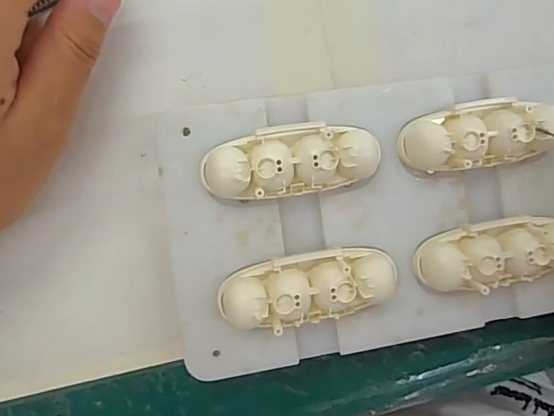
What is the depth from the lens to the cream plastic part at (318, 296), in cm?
16.6
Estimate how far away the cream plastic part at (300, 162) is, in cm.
16.7
